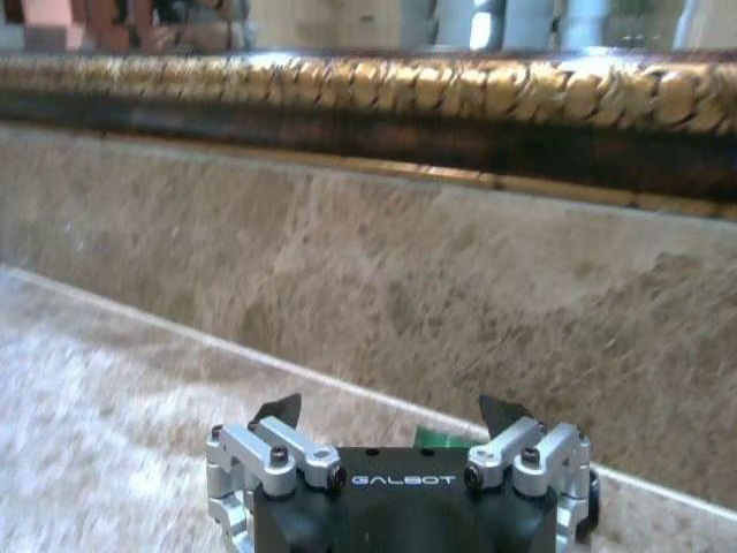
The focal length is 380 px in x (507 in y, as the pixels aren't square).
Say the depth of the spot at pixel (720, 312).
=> 18.5 centimeters
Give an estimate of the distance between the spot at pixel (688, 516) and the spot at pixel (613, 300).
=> 9.9 centimeters
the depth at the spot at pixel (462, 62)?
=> 19.9 centimeters
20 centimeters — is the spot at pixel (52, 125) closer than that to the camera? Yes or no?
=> no
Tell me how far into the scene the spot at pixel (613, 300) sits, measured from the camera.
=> 20.3 centimeters
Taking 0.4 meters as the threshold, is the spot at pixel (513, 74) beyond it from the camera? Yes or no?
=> no
